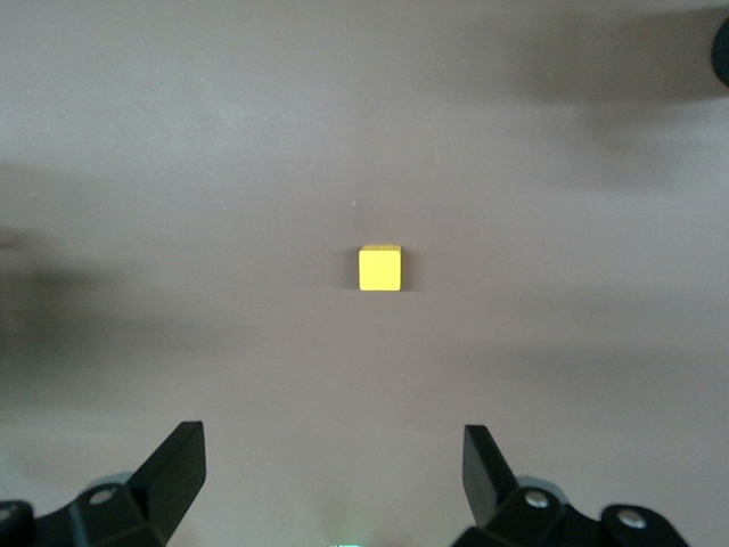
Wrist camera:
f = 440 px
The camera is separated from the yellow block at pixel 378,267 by 534 mm.
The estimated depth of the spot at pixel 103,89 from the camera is 570 mm.
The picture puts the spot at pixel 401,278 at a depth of 582 mm.
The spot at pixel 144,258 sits 612 mm from the camera.
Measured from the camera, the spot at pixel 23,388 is 676 mm away.
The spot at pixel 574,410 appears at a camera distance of 593 mm.
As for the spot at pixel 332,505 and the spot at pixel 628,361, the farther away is the spot at pixel 332,505.
